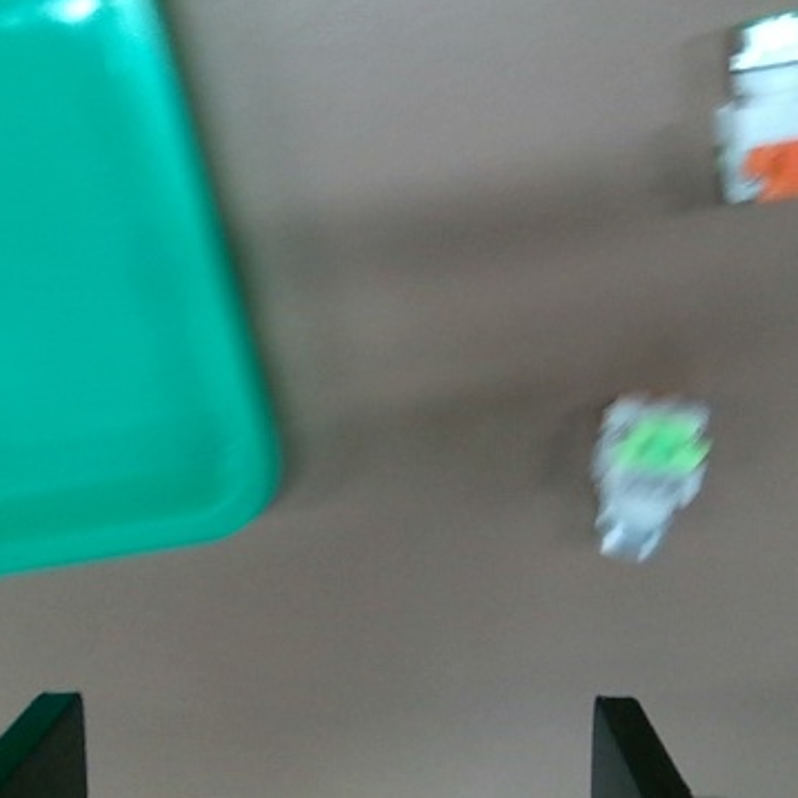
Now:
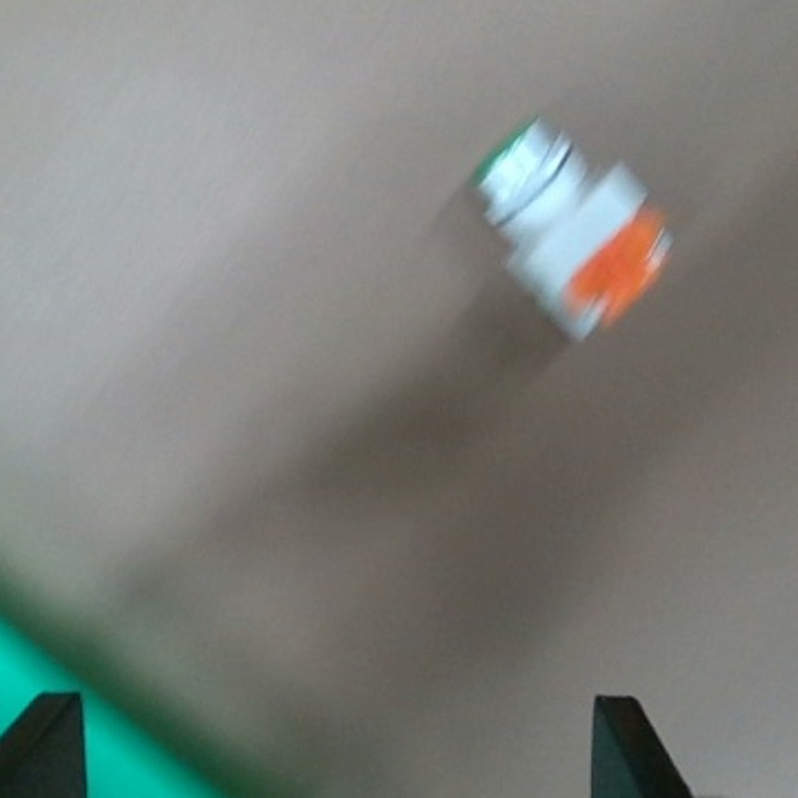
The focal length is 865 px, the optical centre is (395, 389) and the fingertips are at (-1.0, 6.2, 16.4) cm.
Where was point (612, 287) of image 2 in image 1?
[779, 176]
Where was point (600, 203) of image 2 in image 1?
out of view
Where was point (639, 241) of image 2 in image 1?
out of view
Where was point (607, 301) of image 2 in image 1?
[768, 183]
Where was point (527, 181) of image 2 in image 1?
[777, 51]
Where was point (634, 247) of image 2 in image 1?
out of view
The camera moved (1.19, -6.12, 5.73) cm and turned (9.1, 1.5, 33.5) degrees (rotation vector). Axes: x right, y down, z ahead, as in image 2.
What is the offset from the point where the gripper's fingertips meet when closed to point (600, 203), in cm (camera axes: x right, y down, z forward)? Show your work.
Same point in image 1: out of view, so can't triangulate
Depth ~ 27.5 cm
Right of the camera = (x - centre x) * depth / focal length = (600 - 395) * 27.5 / 865 = 6.5 cm
Down from the camera = (y - centre y) * depth / focal length = (203 - 389) * 27.5 / 865 = -5.9 cm
Offset = (right, down, depth) - fingertips = (6.5, -5.9, 27.5) - (-1.0, 6.2, 16.4) = (7.5, -12.1, 11.1) cm
Would the fingertips close on that exact spot? no
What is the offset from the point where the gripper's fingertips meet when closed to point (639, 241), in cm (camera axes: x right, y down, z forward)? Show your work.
Same point in image 1: out of view, so can't triangulate
Depth ~ 27.7 cm
Right of the camera = (x - centre x) * depth / focal length = (639 - 395) * 27.7 / 865 = 7.8 cm
Down from the camera = (y - centre y) * depth / focal length = (241 - 389) * 27.7 / 865 = -4.7 cm
Offset = (right, down, depth) - fingertips = (7.8, -4.7, 27.7) - (-1.0, 6.2, 16.4) = (8.8, -10.9, 11.3) cm
Would the fingertips close on that exact spot? no
